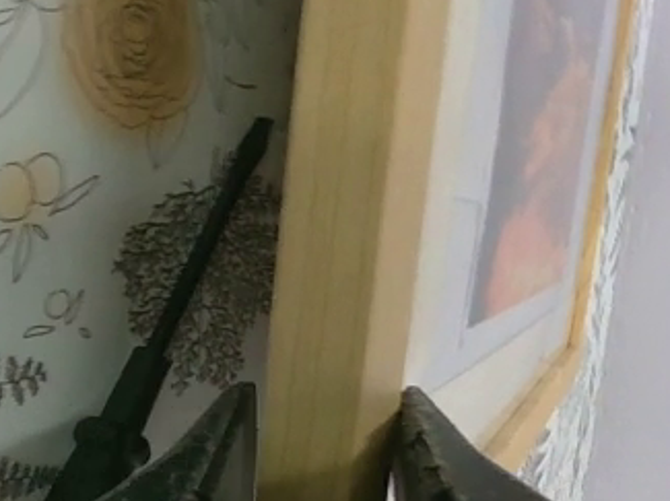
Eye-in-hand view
the spot at pixel <668, 1> farther than the spot at pixel <118, 44> by - 44.7 cm
the spot at pixel <126, 304> farther than the spot at pixel <176, 460> by - 6.7 cm
depth reading for the spot at pixel <104, 87> - 16.1 cm
depth of the spot at pixel <27, 147> - 14.7 cm
sensor-to-spot at pixel <87, 483> distance - 16.2 cm
distance between the spot at pixel <104, 87> and the spot at pixel <668, 1> - 55.6 cm
the spot at pixel <87, 483>–the spot at pixel <27, 147> distance - 6.8 cm
point-to-point distance the spot at pixel <126, 304>–the spot at pixel <176, 460> - 7.2 cm
